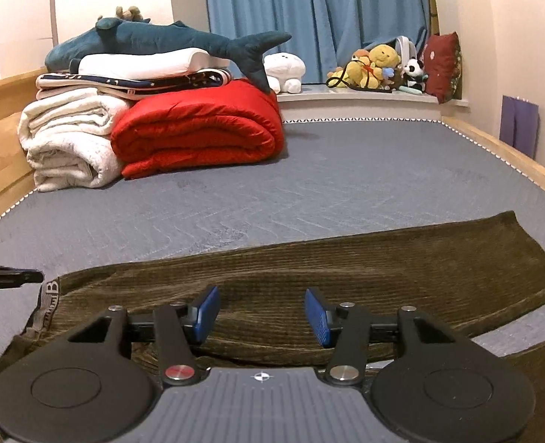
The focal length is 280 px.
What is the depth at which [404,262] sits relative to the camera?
0.394 meters

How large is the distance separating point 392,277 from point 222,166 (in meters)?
0.673

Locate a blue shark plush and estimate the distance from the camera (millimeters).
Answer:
[161, 43], 847 millimeters

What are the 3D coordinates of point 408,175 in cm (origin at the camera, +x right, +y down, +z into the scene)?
(36.7, -12.5, 68.4)

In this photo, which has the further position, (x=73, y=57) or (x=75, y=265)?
(x=73, y=57)

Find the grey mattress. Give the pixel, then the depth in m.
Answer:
[303,185], 0.692 m

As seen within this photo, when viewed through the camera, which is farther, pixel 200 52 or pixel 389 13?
pixel 389 13

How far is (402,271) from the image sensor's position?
0.376 m

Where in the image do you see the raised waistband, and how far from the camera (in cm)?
(48, 297), 35.3 cm

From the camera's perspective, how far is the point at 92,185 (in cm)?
87.9

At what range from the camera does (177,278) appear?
1.353 feet

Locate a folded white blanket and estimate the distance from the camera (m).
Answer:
[68, 140], 0.805 m

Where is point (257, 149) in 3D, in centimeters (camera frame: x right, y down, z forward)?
(-4.5, -22.2, 83.7)

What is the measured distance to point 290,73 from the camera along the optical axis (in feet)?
4.074

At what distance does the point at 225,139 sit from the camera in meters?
0.820

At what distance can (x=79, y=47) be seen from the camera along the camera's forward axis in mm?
810

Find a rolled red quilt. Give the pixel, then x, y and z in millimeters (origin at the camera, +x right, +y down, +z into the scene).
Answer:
(198, 136), at (-227, -263, 817)

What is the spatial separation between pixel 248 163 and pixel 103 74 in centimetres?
67.5

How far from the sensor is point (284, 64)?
47.84 inches

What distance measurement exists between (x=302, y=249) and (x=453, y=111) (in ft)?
4.362

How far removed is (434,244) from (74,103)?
1.214 metres
